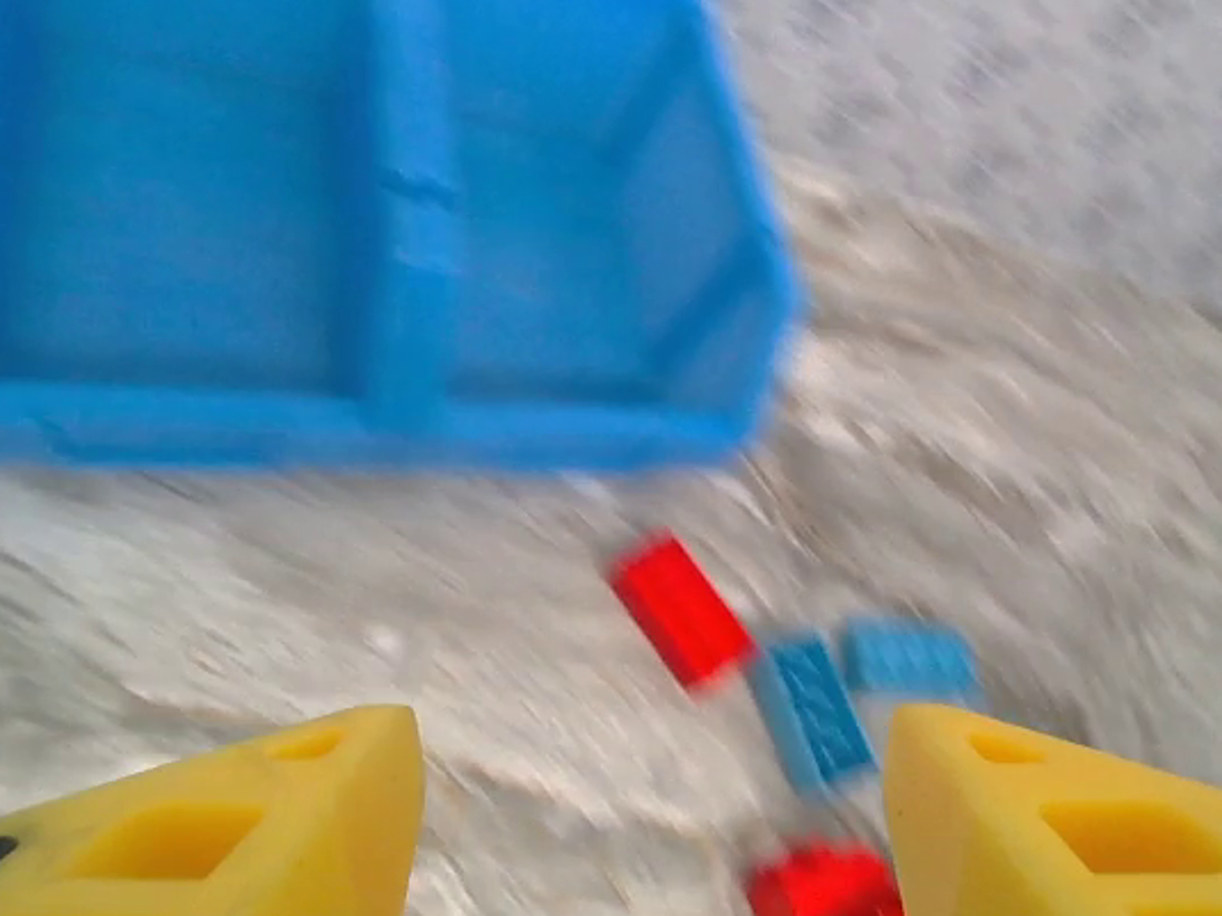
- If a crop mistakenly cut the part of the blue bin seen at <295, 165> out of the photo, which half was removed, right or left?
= left
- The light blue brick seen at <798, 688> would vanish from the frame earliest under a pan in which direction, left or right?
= left
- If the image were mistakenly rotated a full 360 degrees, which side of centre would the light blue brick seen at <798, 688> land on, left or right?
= right
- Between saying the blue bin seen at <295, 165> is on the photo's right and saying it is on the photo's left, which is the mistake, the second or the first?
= the first
